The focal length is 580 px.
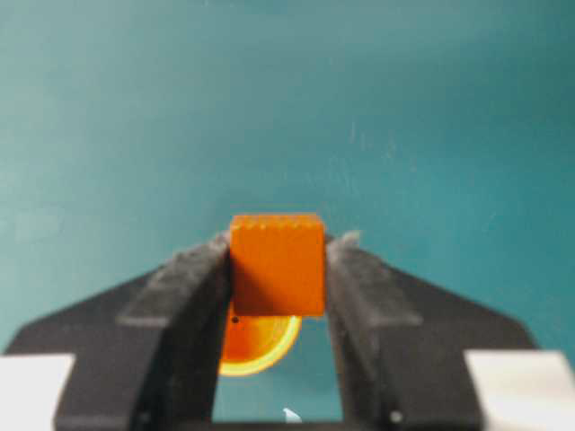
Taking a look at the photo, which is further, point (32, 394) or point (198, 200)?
point (198, 200)

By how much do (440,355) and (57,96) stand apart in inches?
12.01

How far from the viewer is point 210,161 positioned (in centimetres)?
32.9

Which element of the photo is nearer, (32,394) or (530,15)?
(32,394)

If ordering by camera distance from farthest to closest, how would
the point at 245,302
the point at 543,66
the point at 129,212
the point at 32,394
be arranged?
the point at 543,66, the point at 129,212, the point at 245,302, the point at 32,394

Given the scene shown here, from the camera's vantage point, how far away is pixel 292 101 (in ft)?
1.118

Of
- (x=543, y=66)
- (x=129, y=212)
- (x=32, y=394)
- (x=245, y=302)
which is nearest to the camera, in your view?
(x=32, y=394)

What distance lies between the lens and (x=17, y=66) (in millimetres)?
332

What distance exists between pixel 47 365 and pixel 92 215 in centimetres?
25.3

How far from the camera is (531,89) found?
0.356m

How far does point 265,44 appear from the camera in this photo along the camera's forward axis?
0.347m

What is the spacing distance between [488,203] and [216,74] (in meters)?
0.174

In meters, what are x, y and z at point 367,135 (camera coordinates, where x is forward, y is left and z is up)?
(0.340, -0.048, 0.052)

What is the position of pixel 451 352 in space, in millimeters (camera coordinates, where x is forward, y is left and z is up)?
(80, -23, -18)

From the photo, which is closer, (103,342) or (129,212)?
(103,342)

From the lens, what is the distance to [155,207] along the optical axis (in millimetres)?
321

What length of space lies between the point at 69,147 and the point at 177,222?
7.3cm

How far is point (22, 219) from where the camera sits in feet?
1.026

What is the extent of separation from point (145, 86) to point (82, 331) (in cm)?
27.4

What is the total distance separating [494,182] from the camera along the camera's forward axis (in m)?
0.341

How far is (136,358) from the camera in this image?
0.252ft

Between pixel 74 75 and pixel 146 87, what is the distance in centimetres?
4.2

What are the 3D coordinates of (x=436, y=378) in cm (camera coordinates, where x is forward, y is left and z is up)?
(7.5, -2.0, -2.0)
